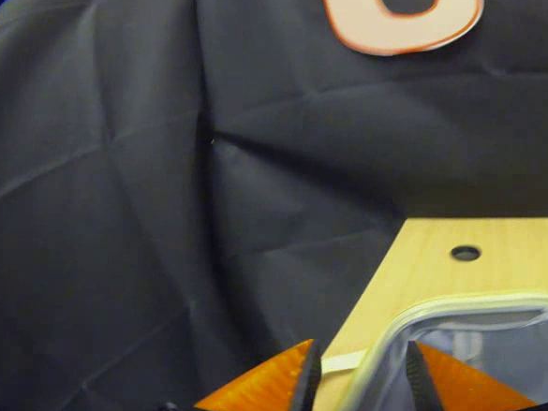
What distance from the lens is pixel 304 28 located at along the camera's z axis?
0.48 m

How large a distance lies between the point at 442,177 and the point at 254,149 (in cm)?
41.4

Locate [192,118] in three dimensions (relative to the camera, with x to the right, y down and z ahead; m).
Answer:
(-0.200, -0.224, 0.658)

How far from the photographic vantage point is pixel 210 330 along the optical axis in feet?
2.15

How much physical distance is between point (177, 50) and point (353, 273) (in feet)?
2.43

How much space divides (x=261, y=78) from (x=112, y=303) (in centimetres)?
60.7

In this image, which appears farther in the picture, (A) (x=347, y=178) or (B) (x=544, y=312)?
(A) (x=347, y=178)

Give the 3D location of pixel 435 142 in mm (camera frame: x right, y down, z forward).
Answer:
(283, -134, 471)

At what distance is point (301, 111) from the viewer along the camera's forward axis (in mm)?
580

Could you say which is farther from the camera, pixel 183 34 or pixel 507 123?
pixel 183 34

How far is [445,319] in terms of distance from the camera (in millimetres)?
252

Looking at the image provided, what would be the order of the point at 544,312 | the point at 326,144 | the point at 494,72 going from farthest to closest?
the point at 326,144
the point at 494,72
the point at 544,312

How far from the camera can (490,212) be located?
1.571ft

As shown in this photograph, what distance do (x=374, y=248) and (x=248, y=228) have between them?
30.1cm

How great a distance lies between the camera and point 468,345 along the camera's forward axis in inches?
8.71

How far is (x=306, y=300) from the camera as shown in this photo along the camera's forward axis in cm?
72.7

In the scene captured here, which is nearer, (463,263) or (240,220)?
(463,263)

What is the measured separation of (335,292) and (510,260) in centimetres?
43.0

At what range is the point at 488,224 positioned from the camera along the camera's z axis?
474 mm

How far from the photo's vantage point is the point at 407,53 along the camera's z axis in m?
0.41

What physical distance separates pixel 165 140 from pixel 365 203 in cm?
47.7

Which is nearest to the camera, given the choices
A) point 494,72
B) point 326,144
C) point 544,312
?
point 544,312

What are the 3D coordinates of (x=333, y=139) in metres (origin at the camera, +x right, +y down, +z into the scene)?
(0.115, -0.149, 0.576)
